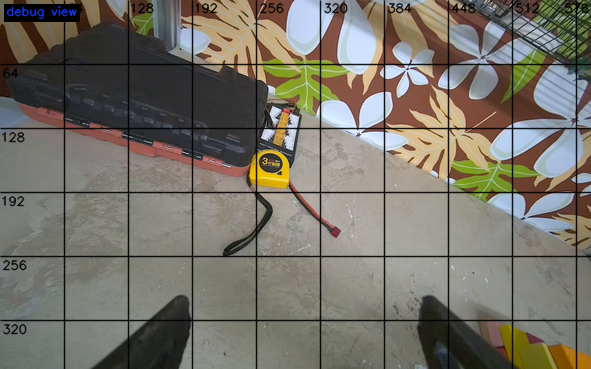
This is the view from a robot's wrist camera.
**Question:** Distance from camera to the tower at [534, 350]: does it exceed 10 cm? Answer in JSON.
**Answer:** {"result": true}

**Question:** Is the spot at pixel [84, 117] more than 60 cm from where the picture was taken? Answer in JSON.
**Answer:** {"result": false}

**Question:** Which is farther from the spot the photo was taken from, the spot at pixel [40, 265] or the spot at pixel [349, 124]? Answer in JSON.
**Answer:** {"result": "spot at pixel [349, 124]"}

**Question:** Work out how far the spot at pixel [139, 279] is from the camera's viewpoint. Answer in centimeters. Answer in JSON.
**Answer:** {"result_cm": 23.2}

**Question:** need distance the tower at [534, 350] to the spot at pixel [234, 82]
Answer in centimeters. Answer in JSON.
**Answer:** {"result_cm": 51.9}

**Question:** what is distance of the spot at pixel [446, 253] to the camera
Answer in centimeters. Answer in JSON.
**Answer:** {"result_cm": 40.1}

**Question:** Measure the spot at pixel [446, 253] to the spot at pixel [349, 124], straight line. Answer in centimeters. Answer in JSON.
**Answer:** {"result_cm": 32.5}

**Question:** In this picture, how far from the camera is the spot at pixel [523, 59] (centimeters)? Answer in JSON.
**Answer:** {"result_cm": 39.8}

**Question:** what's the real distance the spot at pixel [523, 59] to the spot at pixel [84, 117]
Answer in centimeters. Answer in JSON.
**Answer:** {"result_cm": 68.1}

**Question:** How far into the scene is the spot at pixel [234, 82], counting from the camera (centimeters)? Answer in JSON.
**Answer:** {"result_cm": 38.3}

